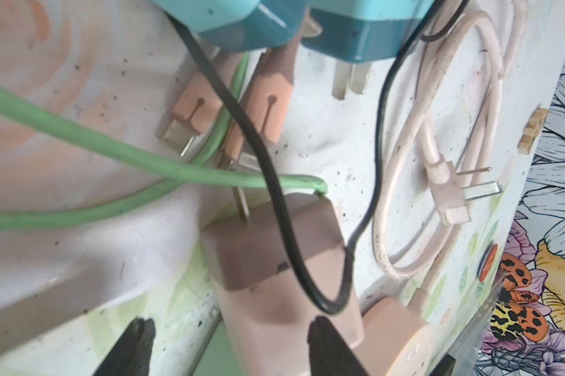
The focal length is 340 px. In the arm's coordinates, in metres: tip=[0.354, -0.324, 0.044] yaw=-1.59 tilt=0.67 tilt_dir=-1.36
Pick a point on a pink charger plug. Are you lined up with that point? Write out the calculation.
Pink charger plug: pixel (278, 289)
Where the gripper would land, going straight down: (173, 280)
Gap right in the image ~ 0.020 m
Gap up in the image ~ 0.005 m, after correcting for the viewing angle (in raw pixels, the point is below the landing spot)
Image right, in the arm's axes = (cos(yaw), sin(yaw)) = (cos(-1.59), sin(-1.59)) = (-0.019, -1.000)
Image up, in the arm's axes = (-sin(yaw), cos(yaw)) = (1.000, -0.019)
Move = gap right * image right + gap up * image up = 0.020 * (-0.019, -1.000) + 0.005 * (1.000, -0.019) = (0.005, -0.020) m
Target = tip + move = (0.354, -0.324) + (0.005, -0.020) = (0.359, -0.344) m
Distance to move = sqrt(0.005**2 + (-0.020)**2) = 0.021 m
Lined up (within 0.02 m)? 0.021 >= 0.02, so no
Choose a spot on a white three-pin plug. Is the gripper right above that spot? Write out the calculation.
White three-pin plug: pixel (448, 188)
Where the gripper would land, going straight down: (173, 280)
Gap right in the image ~ 0.172 m
Gap up in the image ~ -0.011 m, after correcting for the viewing angle (in raw pixels, the point is above the landing spot)
Image right, in the arm's axes = (cos(yaw), sin(yaw)) = (cos(-1.59), sin(-1.59)) = (-0.019, -1.000)
Image up, in the arm's axes = (-sin(yaw), cos(yaw)) = (1.000, -0.019)
Move = gap right * image right + gap up * image up = 0.172 * (-0.019, -1.000) + (-0.011) * (1.000, -0.019) = (-0.014, -0.172) m
Target = tip + move = (0.354, -0.324) + (-0.014, -0.172) = (0.340, -0.496) m
Distance to move = sqrt((-0.014)**2 + (-0.172)**2) = 0.173 m
Lined up (within 0.02 m)? 0.173 >= 0.02, so no
